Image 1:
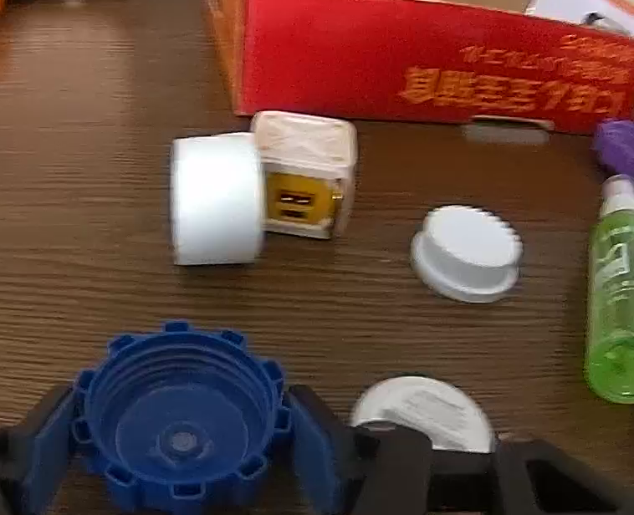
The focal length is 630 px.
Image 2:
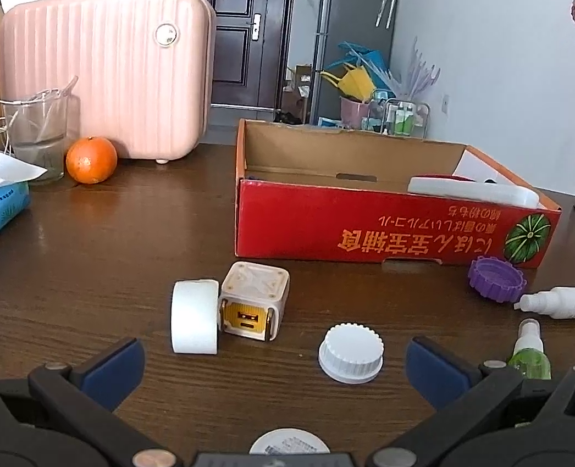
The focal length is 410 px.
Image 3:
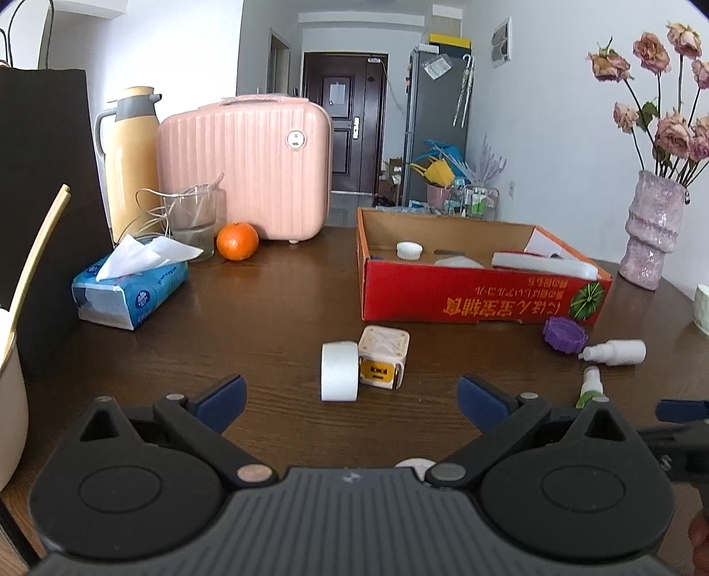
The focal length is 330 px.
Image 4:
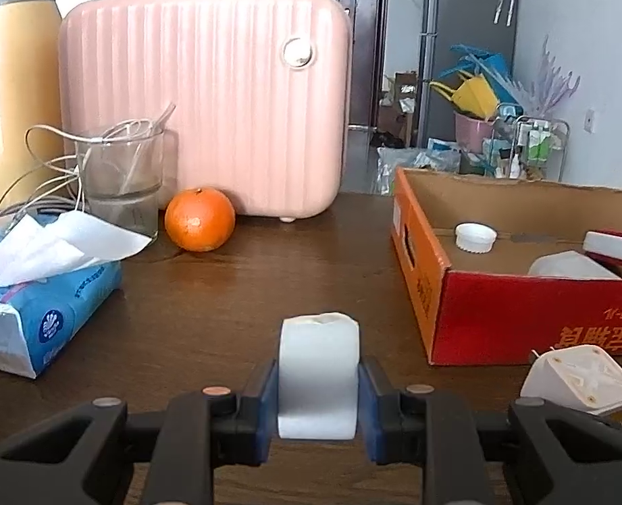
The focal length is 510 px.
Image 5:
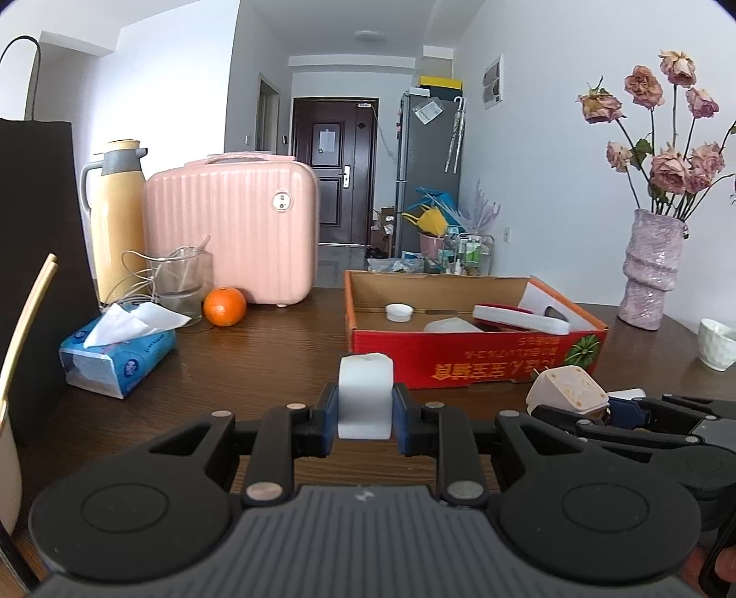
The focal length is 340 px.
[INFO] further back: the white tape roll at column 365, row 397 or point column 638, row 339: Point column 638, row 339.
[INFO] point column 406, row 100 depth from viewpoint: 264.5 cm.
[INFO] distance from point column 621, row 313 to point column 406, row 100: 275.9 cm.
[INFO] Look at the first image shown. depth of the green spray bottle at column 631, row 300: 19.3 cm.
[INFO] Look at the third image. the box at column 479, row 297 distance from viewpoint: 33.6 cm.
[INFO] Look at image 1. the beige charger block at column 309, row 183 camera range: 22.6 cm.
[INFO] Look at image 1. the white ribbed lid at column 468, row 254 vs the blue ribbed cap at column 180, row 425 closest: The blue ribbed cap.
